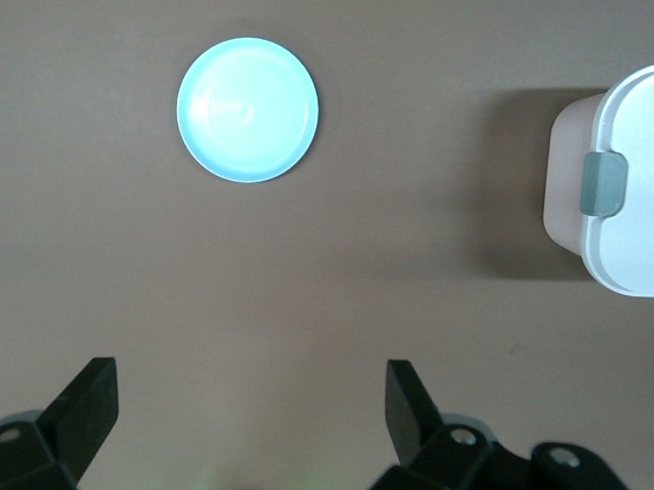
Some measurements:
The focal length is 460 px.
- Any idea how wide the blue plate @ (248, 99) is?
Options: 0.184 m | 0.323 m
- 0.184 m
